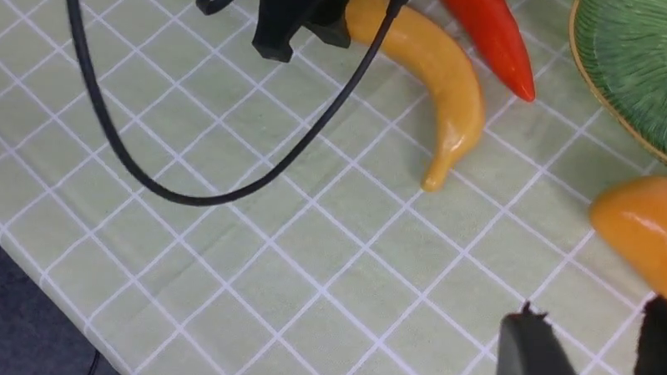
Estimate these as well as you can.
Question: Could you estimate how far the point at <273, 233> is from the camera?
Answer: 498 millimetres.

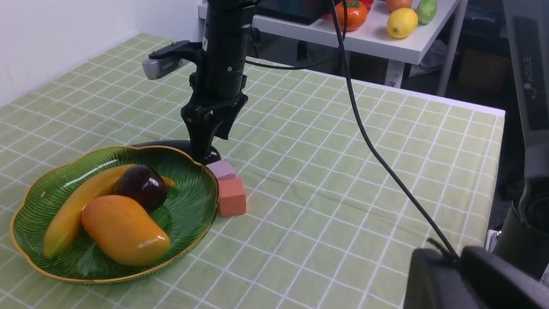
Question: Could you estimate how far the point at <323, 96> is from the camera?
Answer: 869 millimetres.

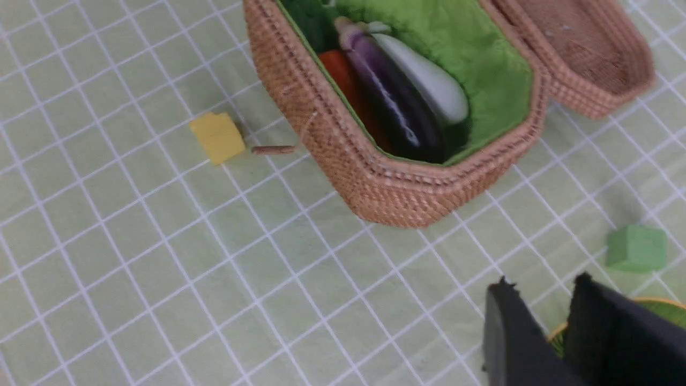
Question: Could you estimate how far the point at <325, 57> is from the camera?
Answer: 445 millimetres.

